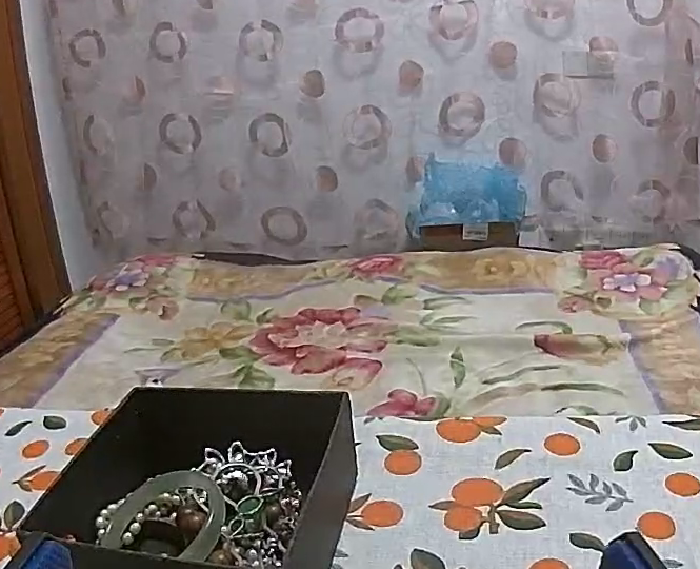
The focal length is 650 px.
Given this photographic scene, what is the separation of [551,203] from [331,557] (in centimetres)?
194.6

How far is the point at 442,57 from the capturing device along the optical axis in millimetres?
1997

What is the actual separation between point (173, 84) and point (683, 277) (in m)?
1.71

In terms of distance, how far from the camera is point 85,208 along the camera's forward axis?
7.621ft

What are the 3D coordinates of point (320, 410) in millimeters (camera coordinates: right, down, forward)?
(-15, 65, 334)

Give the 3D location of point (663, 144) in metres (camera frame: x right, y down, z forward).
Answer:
(1.018, -0.478, 1.916)

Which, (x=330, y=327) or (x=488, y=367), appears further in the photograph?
(x=330, y=327)

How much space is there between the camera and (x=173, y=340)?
1.26 meters

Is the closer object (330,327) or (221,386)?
(221,386)

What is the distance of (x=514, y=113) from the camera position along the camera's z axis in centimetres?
202.3

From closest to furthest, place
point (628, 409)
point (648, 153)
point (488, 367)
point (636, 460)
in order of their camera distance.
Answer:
1. point (636, 460)
2. point (628, 409)
3. point (488, 367)
4. point (648, 153)

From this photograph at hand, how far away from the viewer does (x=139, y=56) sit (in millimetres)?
2092

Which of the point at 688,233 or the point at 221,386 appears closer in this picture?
the point at 221,386

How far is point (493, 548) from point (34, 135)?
2.28 metres

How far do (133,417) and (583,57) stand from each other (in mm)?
1954

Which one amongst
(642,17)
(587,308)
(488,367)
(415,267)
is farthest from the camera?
(642,17)

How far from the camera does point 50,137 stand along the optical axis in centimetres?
217.9

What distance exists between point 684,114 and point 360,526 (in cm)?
201.7

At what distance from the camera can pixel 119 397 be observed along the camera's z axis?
1.02 meters

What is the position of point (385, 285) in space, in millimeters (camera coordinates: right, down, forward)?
(76, 1, 1392)

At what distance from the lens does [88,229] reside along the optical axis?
235.0 cm

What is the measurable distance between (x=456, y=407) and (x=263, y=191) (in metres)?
1.46

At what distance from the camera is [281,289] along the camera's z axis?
56.48 inches
